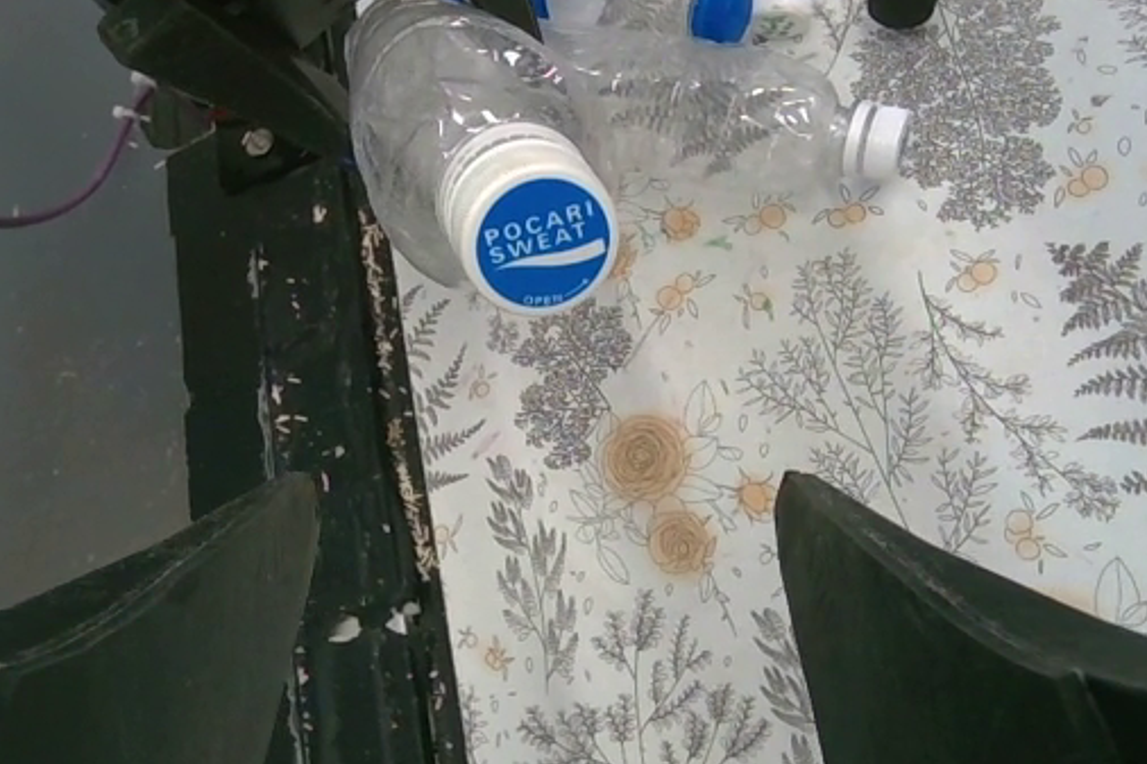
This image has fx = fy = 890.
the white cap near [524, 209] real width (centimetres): 3
